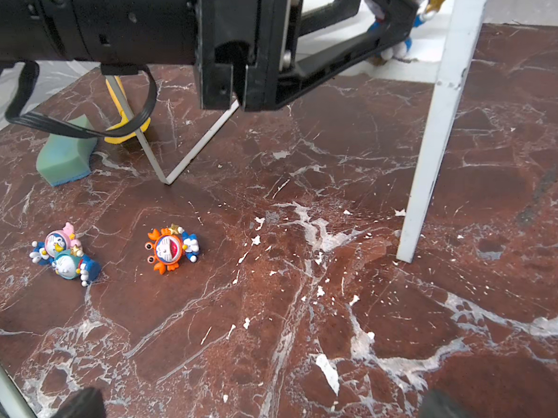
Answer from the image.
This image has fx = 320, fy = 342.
Q: Tell me the distance from the viewpoint to the orange figurine near <170, 249>. Answer in centimeters. Tell me briefly.
A: 29.9 cm, roughly.
Q: Along the camera's viewing axis, how much farther is point <96, 175> than point <353, 288>? Answer in centimeters. Tell me briefly.
A: Roughly 16.0 cm farther from the camera.
Q: how far behind point <444, 304>, depth-wise, is point <259, 207>? Answer in centimeters. Answer in a sentence.
A: It's 9.4 cm deeper.
